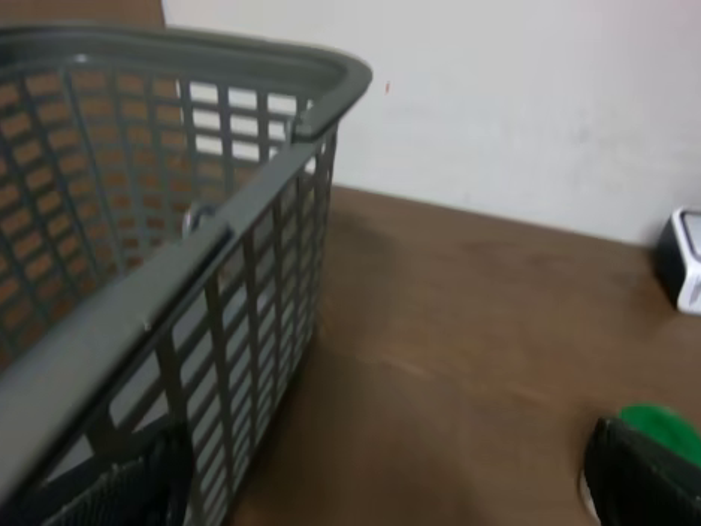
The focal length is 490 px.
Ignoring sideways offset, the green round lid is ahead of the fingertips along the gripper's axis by 20.4 cm.
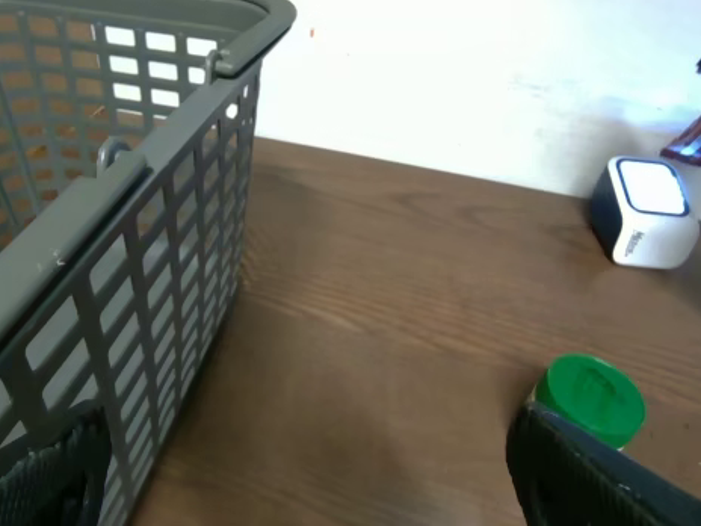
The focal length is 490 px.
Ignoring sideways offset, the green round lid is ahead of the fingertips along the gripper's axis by 19.4 cm.
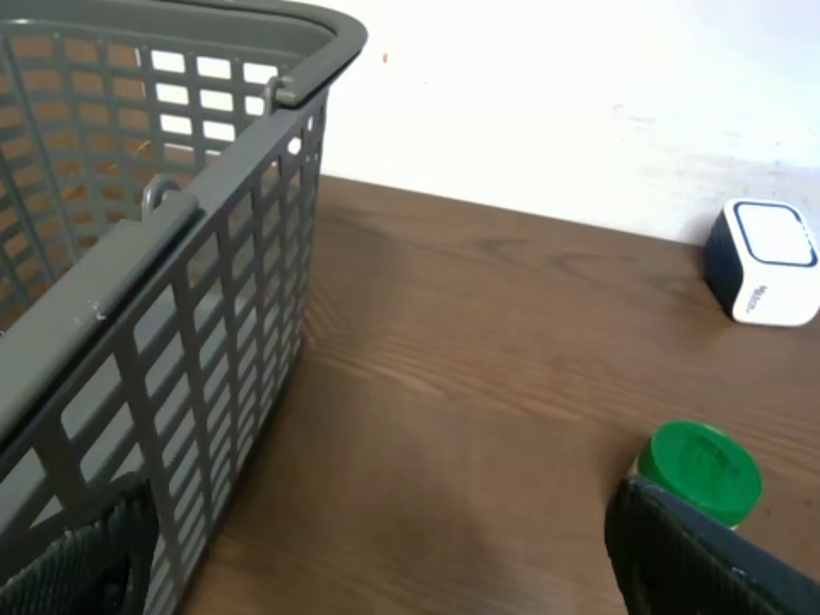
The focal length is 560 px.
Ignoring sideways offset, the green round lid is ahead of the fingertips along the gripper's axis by 19.4 cm.
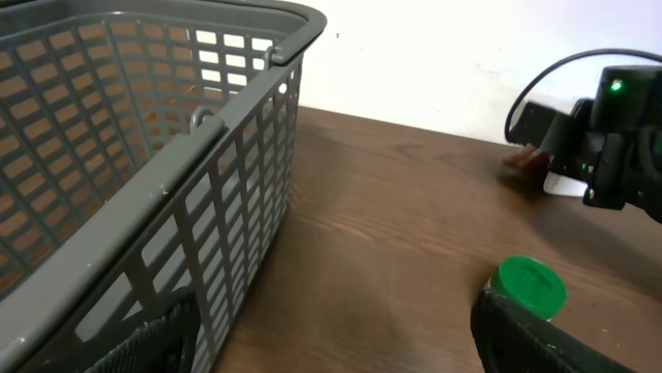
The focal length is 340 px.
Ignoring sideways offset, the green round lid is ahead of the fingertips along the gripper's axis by 19.7 cm.
